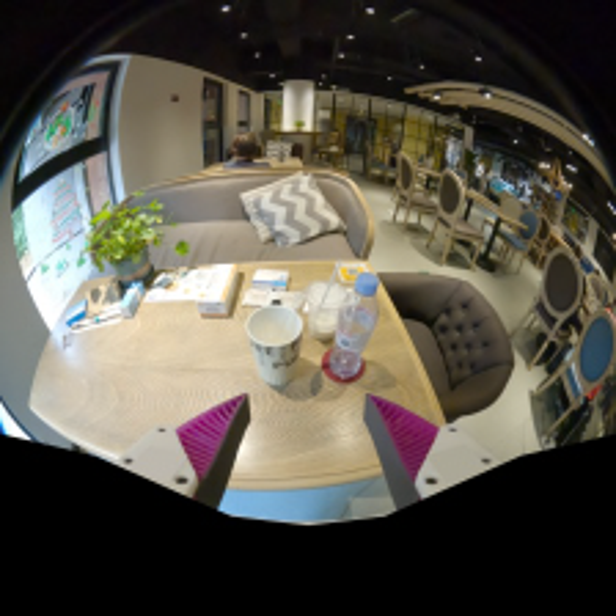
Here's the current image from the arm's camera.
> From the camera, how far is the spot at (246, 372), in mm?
Roughly 452 mm
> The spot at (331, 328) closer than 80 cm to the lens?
Yes
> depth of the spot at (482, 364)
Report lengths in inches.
Roughly 24.6 in
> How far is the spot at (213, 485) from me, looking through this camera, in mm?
Roughly 69 mm
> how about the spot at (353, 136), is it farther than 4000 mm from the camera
Yes
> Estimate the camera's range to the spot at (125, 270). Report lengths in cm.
Roughly 56.1 cm
